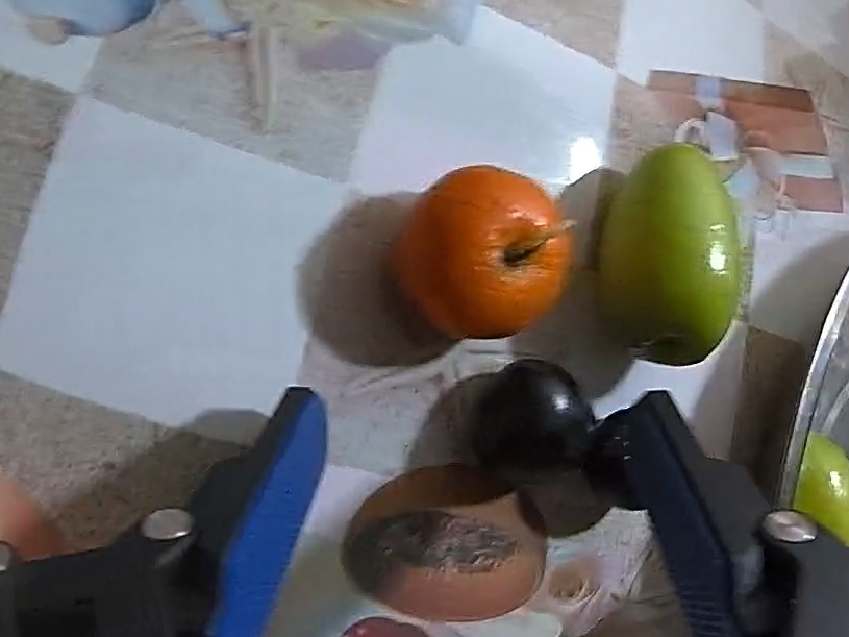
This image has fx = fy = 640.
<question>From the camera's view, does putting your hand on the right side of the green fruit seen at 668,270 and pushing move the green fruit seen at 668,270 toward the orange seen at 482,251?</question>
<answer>Yes</answer>
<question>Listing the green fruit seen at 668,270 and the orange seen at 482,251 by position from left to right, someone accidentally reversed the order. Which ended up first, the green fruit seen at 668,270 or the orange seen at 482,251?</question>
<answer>The green fruit</answer>
